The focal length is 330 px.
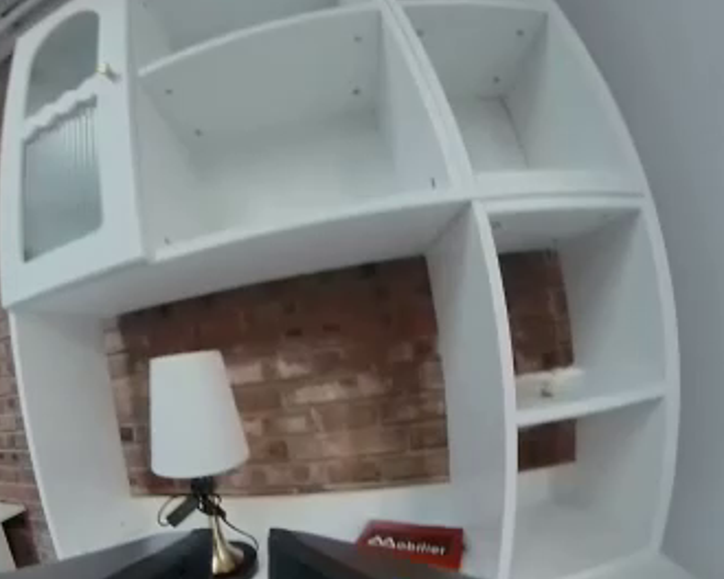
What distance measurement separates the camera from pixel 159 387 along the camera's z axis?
406 millimetres

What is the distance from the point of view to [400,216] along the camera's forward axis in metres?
0.442

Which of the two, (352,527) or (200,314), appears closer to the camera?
(352,527)

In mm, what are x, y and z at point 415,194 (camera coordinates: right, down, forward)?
(66, -114, 425)

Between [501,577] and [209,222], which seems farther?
[209,222]

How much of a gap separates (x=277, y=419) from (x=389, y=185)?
1.744 ft

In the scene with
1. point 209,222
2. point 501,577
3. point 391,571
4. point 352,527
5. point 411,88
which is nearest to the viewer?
point 391,571

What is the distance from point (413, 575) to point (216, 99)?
0.697 m

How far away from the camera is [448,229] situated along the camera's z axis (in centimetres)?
51.6

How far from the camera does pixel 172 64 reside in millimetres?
439

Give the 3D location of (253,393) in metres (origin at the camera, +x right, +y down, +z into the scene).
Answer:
(-0.224, 0.221, 0.658)

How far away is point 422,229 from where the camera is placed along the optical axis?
513 mm

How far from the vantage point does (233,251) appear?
43.1 cm

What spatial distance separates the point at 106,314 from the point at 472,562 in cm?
86.8

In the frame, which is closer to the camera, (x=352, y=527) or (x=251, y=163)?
(x=352, y=527)

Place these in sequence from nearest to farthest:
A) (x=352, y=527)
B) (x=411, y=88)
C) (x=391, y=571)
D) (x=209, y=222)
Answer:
(x=391, y=571) → (x=411, y=88) → (x=352, y=527) → (x=209, y=222)

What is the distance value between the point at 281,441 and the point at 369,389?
22.0 centimetres

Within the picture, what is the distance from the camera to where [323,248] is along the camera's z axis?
52.1cm

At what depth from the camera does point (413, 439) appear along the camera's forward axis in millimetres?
672

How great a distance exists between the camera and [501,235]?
1.781ft

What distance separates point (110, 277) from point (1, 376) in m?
0.803

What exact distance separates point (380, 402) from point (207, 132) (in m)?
0.662

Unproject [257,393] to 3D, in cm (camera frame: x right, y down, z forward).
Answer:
(-21.5, 22.0, 65.9)
